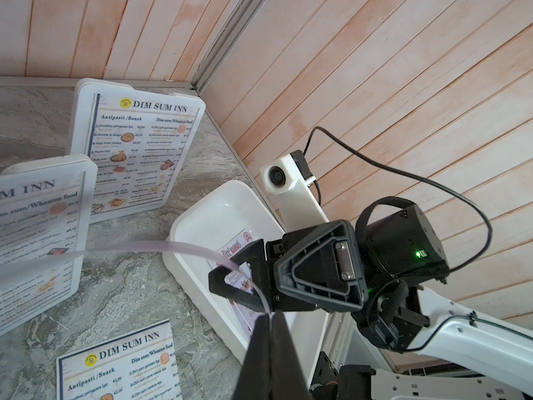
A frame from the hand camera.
Would a ruler show the menu holder at <131, 128> as wider than 230mm?
1) Yes
2) No
2
What is the distance between the camera and the menu holder at <131, 128>?
1) 328mm
2) 561mm
3) 957mm
4) 1635mm
1
